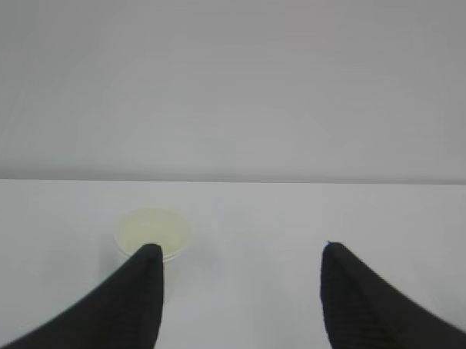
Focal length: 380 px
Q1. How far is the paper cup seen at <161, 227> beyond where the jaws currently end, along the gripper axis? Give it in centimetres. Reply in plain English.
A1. Measured along the approach axis, the fingertips are short of the paper cup seen at <161, 227> by 23.2 cm.

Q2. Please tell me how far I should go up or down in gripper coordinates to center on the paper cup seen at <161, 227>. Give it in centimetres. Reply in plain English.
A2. The up/down move of the end effector in its own frame that lines it up with the paper cup seen at <161, 227> is 11.5 cm down.

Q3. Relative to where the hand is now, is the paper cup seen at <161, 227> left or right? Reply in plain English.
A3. To bring the tool in line with the paper cup seen at <161, 227>, nudge it left.

